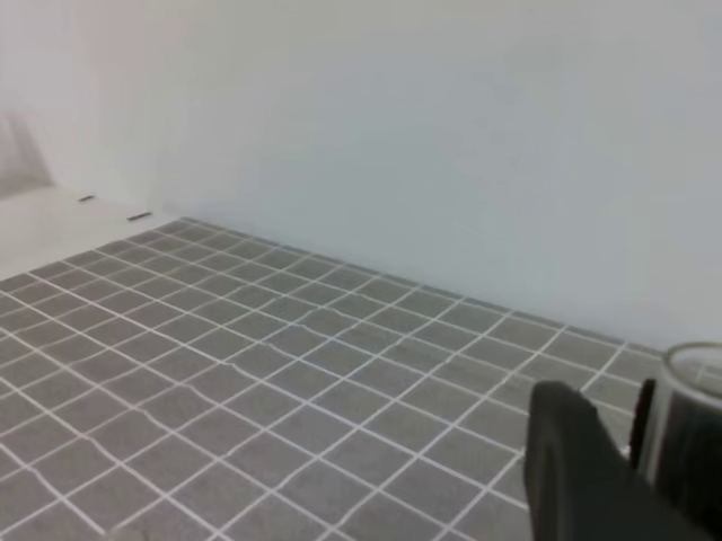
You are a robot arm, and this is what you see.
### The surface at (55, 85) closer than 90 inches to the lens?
Yes

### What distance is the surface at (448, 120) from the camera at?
About 22.7 inches

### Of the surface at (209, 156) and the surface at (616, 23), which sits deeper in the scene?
The surface at (209, 156)

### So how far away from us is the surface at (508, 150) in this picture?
About 21.7 inches

